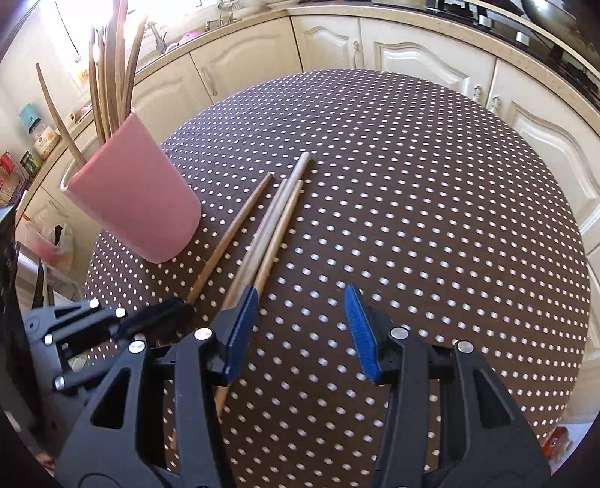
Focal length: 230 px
[INFO] the spot at (476,211) camera distance: 5.3 inches
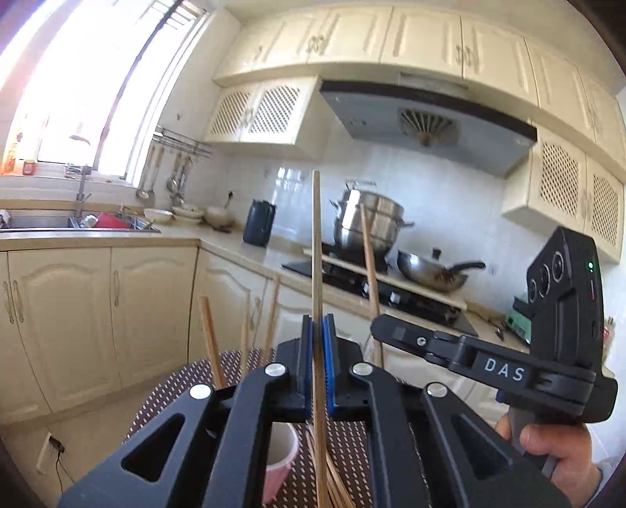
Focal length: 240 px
[INFO] the spot at (357,418) camera distance: 2.6 inches
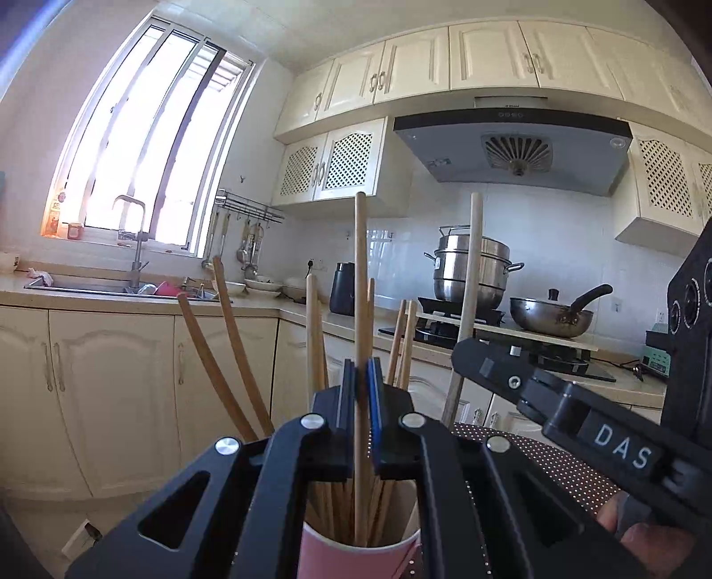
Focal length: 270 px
[INFO] the spot at (429,282) camera distance: 52.5 inches
